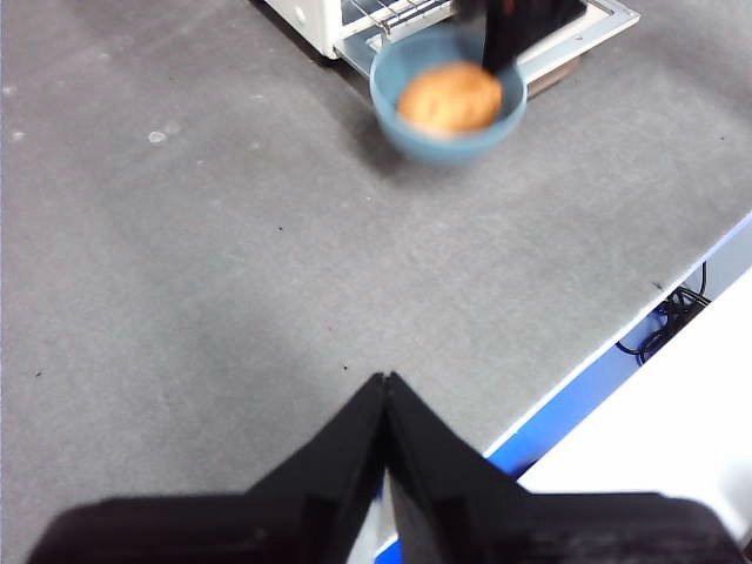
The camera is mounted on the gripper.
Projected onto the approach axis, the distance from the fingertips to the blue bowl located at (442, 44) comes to 40.0 centimeters.
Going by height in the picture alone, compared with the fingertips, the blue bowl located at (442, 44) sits higher.
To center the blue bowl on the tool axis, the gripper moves 4.9 centimeters right and 10.2 centimeters up.
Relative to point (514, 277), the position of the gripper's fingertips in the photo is lower.
